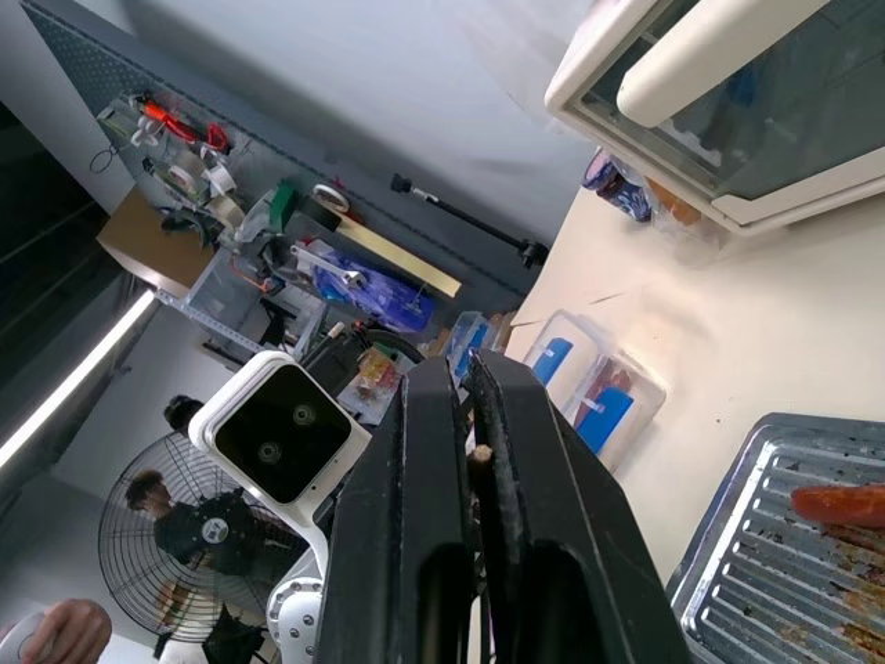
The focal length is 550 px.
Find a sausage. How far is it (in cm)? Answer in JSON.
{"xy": [840, 505], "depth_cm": 21.7}
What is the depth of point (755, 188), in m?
0.327
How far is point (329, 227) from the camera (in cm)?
136.7
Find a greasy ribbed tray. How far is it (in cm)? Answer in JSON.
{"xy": [769, 587], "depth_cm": 23.9}
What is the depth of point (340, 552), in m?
0.060
